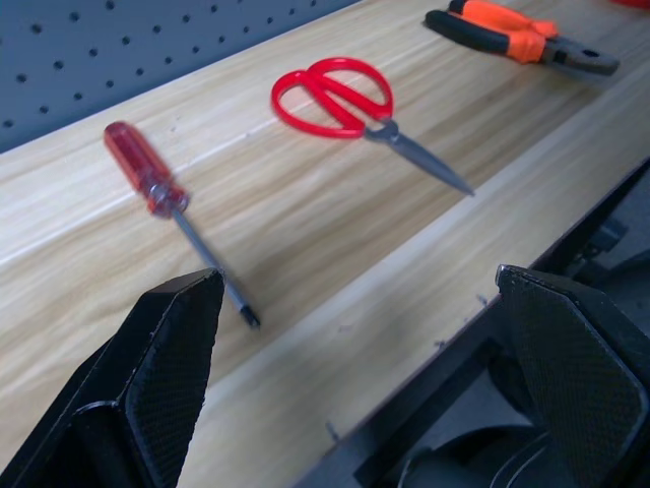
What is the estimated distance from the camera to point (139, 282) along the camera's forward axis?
212 mm

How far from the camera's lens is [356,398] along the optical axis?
0.18 m

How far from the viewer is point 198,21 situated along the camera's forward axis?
33.0 cm

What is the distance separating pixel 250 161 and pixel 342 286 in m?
0.11

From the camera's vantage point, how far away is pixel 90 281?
21.2 cm

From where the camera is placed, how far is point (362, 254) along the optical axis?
22.2 centimetres

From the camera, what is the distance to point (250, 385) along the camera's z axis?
0.18 m

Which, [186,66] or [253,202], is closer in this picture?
[253,202]

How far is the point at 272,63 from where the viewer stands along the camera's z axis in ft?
1.09

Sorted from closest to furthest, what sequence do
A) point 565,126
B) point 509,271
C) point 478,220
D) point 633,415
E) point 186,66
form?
point 633,415, point 509,271, point 478,220, point 565,126, point 186,66

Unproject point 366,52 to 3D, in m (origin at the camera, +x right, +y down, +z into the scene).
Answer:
(0.035, -0.165, 0.337)

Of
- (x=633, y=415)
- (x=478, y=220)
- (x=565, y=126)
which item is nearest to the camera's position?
(x=633, y=415)

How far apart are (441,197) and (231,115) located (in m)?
0.16

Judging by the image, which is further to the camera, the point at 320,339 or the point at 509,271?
the point at 320,339

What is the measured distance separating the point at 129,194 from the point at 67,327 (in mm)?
90

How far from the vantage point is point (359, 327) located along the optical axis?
0.20 meters

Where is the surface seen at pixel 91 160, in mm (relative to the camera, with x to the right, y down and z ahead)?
(-158, -58, 268)

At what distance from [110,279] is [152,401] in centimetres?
17.2

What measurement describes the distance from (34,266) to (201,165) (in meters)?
0.11

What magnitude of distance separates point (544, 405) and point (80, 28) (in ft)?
1.15

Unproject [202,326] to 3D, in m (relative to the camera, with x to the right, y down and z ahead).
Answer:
(-0.027, 0.018, 0.087)

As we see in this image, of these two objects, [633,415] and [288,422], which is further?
[288,422]

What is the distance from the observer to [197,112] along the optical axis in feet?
0.97
